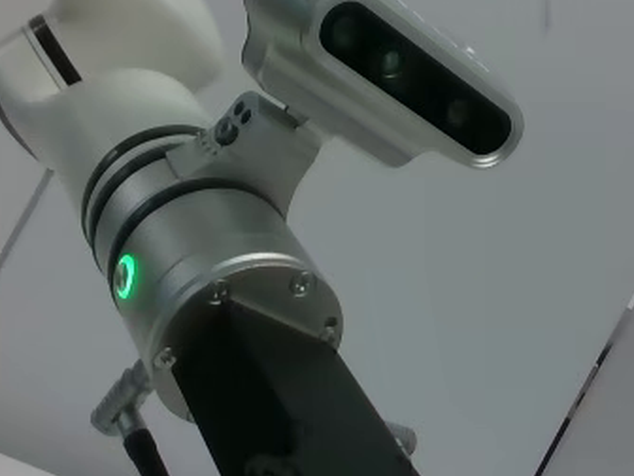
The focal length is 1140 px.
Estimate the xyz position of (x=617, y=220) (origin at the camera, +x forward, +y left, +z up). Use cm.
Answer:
(84.6, -22.5, 1.3)

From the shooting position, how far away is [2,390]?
2.520 feet

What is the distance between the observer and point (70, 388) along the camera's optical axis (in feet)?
2.55

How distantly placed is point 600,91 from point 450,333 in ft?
0.68

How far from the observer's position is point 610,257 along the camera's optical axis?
85.1 centimetres

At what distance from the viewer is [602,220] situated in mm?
844

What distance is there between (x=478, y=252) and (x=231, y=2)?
250mm

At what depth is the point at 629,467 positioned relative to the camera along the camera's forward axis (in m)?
0.79

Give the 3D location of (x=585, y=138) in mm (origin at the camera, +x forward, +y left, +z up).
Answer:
(828, -197, 73)

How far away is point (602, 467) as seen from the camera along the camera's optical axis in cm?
81.2

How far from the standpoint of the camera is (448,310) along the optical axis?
83.0 cm

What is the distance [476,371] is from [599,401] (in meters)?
0.10

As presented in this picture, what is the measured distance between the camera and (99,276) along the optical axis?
769 millimetres

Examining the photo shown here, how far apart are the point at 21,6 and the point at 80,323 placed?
0.21m

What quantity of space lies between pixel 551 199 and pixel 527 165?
1.29 inches

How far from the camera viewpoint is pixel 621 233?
2.786ft

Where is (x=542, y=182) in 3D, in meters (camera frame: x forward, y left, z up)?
(0.828, -0.165, 0.041)

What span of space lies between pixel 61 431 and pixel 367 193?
0.26 meters
